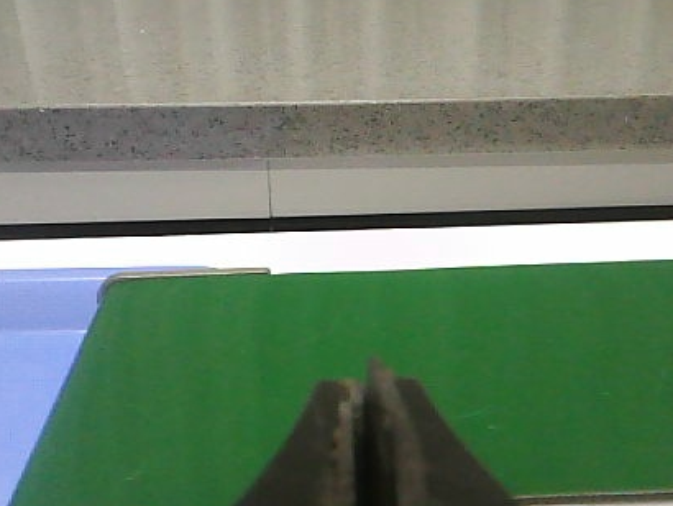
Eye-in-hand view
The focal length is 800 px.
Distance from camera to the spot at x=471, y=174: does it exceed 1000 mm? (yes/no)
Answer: no
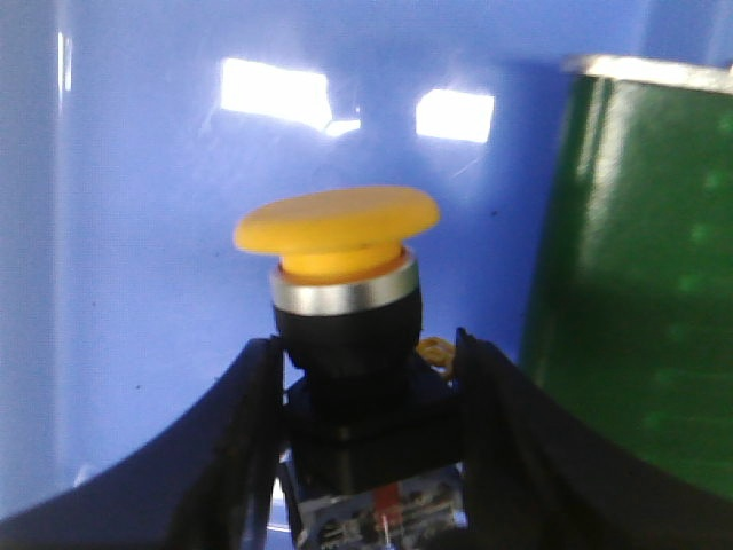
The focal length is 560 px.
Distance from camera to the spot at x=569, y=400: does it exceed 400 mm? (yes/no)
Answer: no
